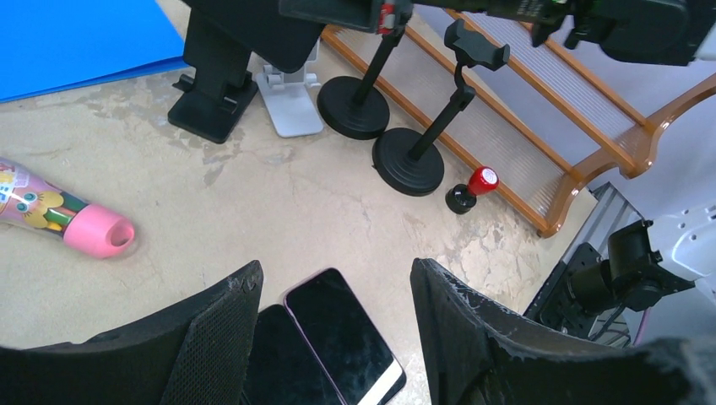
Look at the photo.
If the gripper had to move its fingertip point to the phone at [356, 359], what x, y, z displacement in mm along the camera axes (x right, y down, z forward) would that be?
(1, 130, 218)
